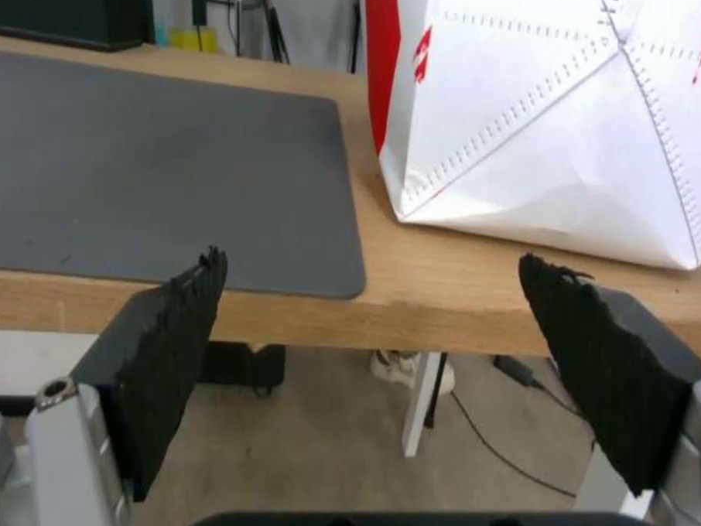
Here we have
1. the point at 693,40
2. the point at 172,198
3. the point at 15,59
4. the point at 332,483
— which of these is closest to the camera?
the point at 693,40

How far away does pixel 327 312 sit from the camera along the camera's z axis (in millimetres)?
164

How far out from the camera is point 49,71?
39.5 centimetres

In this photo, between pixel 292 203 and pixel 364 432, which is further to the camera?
pixel 364 432

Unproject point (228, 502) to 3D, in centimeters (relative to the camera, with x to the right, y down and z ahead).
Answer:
(-28.9, 42.5, 88.0)

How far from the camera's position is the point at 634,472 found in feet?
0.271

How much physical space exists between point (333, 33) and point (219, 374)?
2.007m

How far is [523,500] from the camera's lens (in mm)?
1012

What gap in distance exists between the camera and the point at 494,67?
189 mm

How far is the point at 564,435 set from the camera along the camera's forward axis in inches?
47.45

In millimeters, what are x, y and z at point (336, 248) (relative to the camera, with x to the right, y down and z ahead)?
(-8, -6, 195)

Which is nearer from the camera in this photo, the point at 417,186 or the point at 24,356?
the point at 417,186

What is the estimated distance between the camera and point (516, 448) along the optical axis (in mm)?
1130

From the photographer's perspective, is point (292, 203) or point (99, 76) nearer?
point (292, 203)

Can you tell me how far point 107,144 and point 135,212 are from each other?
10.3cm

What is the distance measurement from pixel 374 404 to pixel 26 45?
99.2 centimetres

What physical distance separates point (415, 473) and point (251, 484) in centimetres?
42.8

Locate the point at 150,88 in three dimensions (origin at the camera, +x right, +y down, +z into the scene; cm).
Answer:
(-21.7, -14.2, 40.3)

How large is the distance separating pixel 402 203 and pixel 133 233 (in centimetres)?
14.5

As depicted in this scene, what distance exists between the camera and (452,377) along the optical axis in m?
1.266

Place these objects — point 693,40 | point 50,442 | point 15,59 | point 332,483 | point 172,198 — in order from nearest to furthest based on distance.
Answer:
point 50,442 < point 693,40 < point 172,198 < point 15,59 < point 332,483

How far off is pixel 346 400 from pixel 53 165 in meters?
0.995

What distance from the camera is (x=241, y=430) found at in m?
1.012
